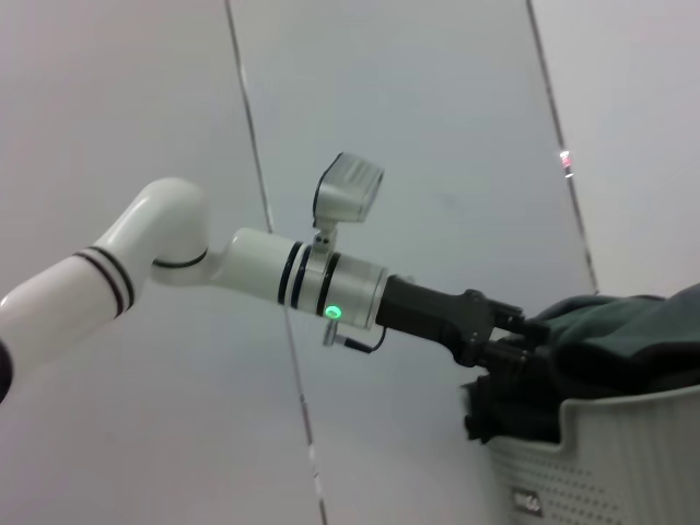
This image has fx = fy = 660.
* **point (444, 427) camera distance:** 78.9 centimeters
* **point (370, 304) or point (401, 249) farther away:** point (401, 249)
* **3D dist point (401, 249) to point (168, 308):** 28.3 centimeters
* **distance from camera to point (218, 211):** 78.1 centimeters
* **point (466, 125) depth from viewpoint:** 84.7 centimeters
* **depth at point (588, 229):** 83.8 centimeters
